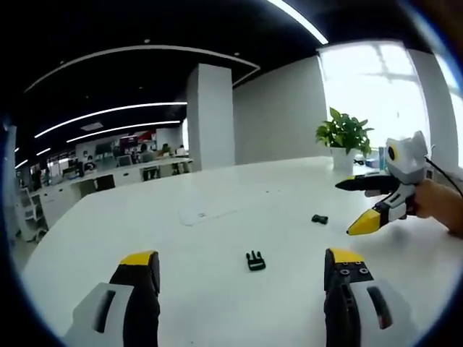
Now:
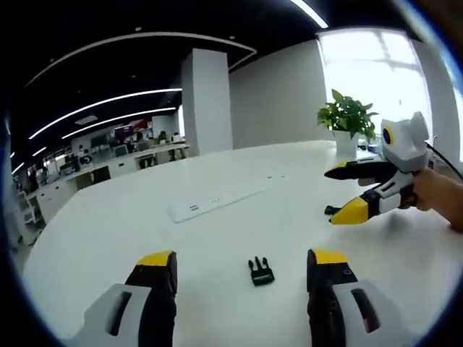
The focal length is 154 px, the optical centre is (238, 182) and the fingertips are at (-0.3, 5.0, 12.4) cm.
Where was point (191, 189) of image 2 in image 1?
[197, 199]
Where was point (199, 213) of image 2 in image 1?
[205, 218]
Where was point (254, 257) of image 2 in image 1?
[251, 251]
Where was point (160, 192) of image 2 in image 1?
[169, 201]
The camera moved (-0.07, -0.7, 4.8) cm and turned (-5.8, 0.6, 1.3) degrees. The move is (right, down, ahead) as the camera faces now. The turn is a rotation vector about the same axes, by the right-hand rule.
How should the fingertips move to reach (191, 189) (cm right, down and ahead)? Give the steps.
In image 1: (197, 199)
Lens distortion: small
Corrected for the turn = (197, 199) rotated by (5.8, -0.6, -1.3) degrees = (196, 184)
Disparity in x = 196 - 191 = 5 px, too small to triangulate
Depth by eye: about 33.0 cm
Right of the camera: about -10.5 cm
Down from the camera: about 1.7 cm
From the fingertips = (right, down, depth) - fingertips = (-10.5, 1.7, 33.0) - (-0.3, 5.0, 12.4) = (-10.2, -3.3, 20.6) cm
Is that point where the fingertips would close? no
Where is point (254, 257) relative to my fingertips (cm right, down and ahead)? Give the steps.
In image 1: (251, 251)
Lens distortion: small
Corrected for the turn = (251, 251) rotated by (5.8, -0.6, -1.3) degrees = (250, 233)
Disparity in y = 233 - 257 = -24 px
Pixels from centre = 233 - 182 = 51 px
Depth = (focal length * move down - pixels from centre * move ahead) / disparity = (154 * (-0.7) - 51 * 4.8) / (-24) = (-107.8 - 244.8) / (-24) = -352.6 / (-24) = 14.7 cm
Right of the camera: about 1.7 cm
Down from the camera: about 8.0 cm
From the fingertips = (right, down, depth) - fingertips = (1.7, 8.0, 14.7) - (-0.3, 5.0, 12.4) = (2.0, 3.0, 2.3) cm
Is that point where the fingertips would close? no
